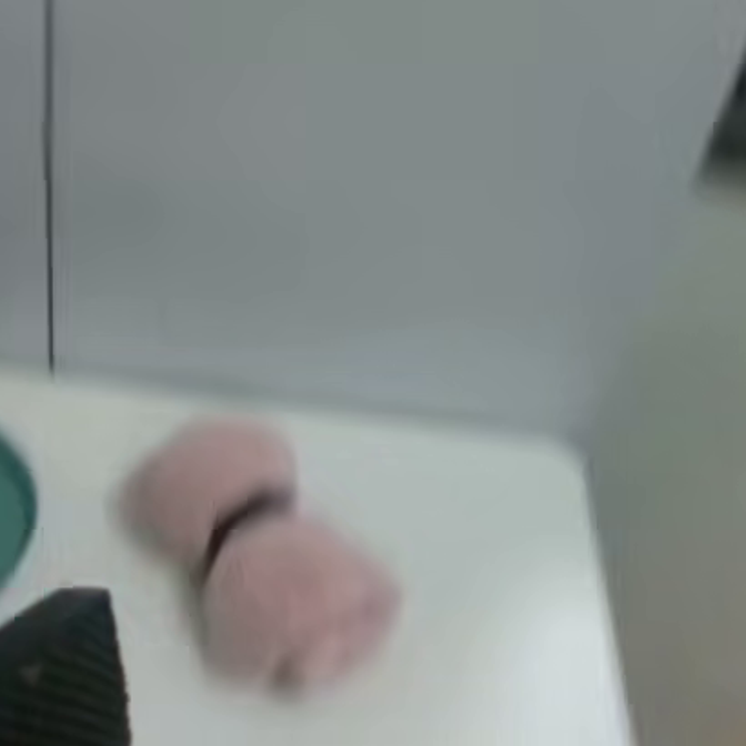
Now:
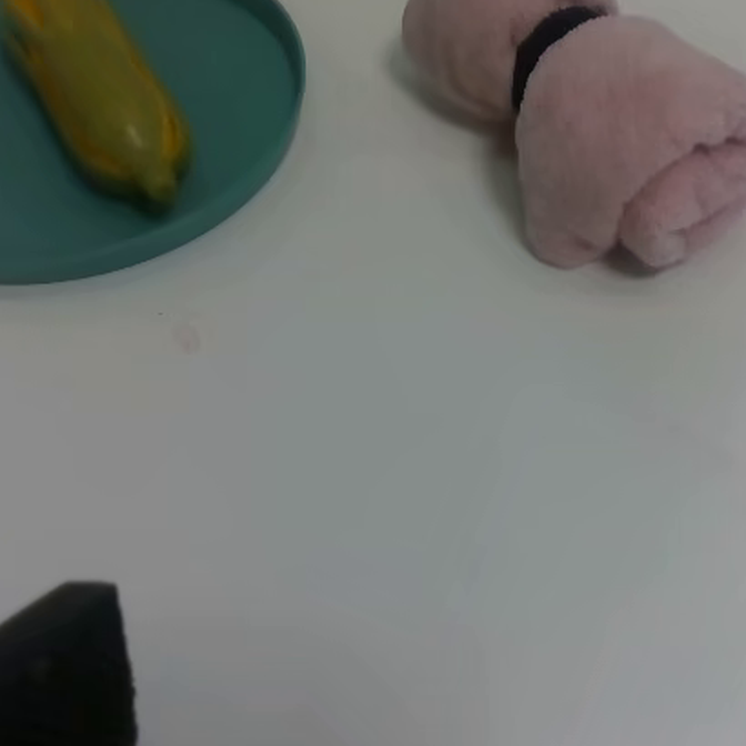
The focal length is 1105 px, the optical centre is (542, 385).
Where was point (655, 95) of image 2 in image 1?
[312, 583]
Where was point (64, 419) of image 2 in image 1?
out of view
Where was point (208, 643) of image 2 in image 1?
out of view
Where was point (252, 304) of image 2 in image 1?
out of view
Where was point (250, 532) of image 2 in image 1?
out of view
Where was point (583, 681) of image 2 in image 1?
out of view
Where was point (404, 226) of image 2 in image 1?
hidden
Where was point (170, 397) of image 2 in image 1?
out of view
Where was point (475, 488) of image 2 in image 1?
out of view
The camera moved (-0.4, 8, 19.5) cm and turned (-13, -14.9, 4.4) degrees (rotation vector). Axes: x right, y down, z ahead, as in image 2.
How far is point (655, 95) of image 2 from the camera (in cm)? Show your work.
In image 1: (312, 583)
Lens distortion: small
Without the rotation = (312, 583) rotated by (13, 14.9, -4.4) degrees = (611, 333)
Parallax in y = 333 − 95 = 238 px
Pixels from centre = 333 − 385 = -52 px
Depth = (focal length × move down − pixels from centre × move ahead) ÷ parallax = (1105 × 8 − (-52) × 19.5) ÷ 238 = (8840 − (-1014)) ÷ 238 = 9854 ÷ 238 = 41.4 cm
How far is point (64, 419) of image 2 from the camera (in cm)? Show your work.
In image 1: out of view, so can't triangulate
Estimated depth ≈ 43.1 cm
